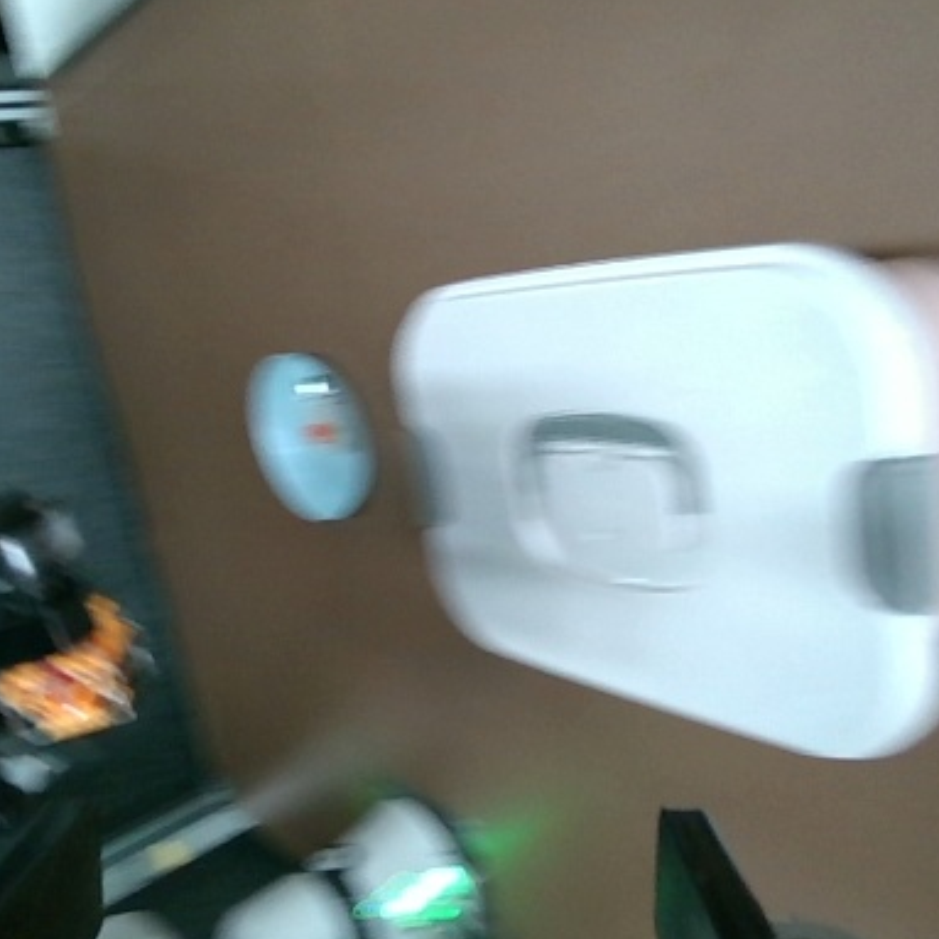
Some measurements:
Compared with the fingertips, the box at (692, 494) sits off to the side by 13.0 cm to the right.
Straight-line range from the fingertips to the switch at (67, 665): 21.4 cm.
The TCP, moving up or down in the tool frame to center on the box at (692, 494), needs to go 2.1 cm up.
Along where the gripper points, the separation between its tips and the box at (692, 494) is 30.1 cm.
